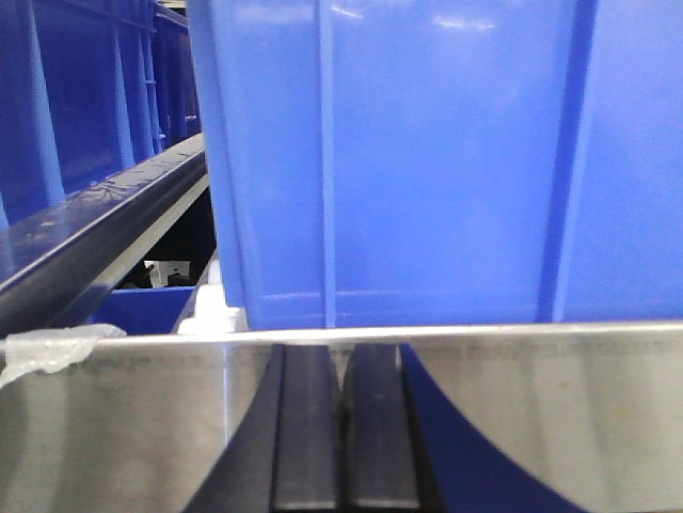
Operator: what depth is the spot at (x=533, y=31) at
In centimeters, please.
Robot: 17.3
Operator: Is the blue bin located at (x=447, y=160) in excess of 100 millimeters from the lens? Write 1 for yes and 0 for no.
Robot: 1
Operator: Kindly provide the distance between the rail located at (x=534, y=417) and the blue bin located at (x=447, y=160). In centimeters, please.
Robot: 9.7
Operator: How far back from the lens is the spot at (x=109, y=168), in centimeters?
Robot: 41.7
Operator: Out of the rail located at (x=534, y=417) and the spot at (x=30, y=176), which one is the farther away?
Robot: spot at (x=30, y=176)
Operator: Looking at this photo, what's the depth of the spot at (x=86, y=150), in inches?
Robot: 14.9
